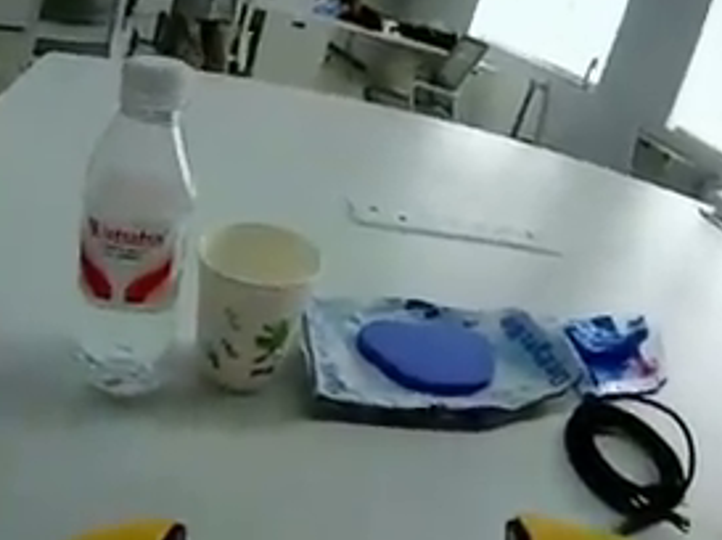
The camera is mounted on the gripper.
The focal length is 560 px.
<question>Estimate the camera's range to the paper cup.</question>
<answer>28.7 cm</answer>
<question>Let me know the length of the paper cup.</question>
<answer>9.6 cm</answer>
<question>The paper cup width?</question>
<answer>5.4 cm</answer>
<question>I'd like to know the distance between the blue disc at (440, 358) and the paper cup at (257, 324).</question>
<answer>15.1 cm</answer>
